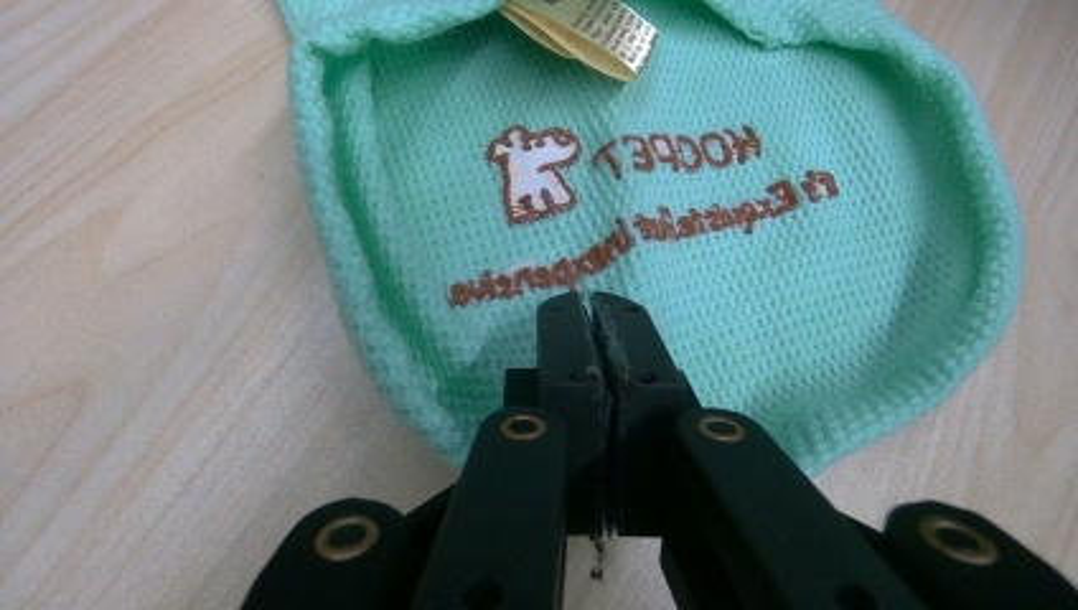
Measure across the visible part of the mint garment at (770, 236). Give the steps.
Real size ≈ 15.7 cm
Edges: (321, 236), (1020, 236)
Size in the image = 1020 − 321 = 699 px
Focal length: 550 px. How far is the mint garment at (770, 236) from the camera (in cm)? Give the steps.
Distance from the camera = focal length × real size ÷ size in the image = 550 × 15.7 ÷ 699 = 12.4 cm
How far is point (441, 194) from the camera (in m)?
0.123
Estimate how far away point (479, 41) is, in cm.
13.4
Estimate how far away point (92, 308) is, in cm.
10.9
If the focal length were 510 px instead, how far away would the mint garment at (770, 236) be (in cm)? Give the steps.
Distance from the camera = focal length × real size ÷ size in the image = 510 × 15.7 ÷ 699 = 11.5 cm
